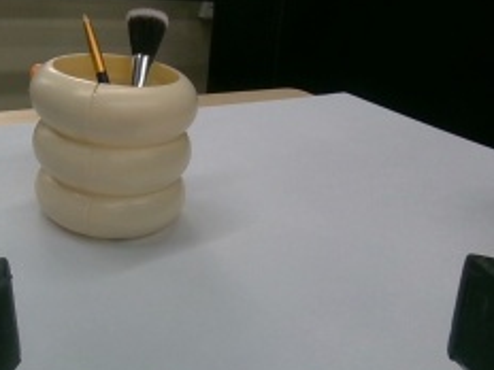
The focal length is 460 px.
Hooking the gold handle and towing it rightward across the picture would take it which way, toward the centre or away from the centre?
toward the centre

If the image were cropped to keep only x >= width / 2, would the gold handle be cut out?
yes

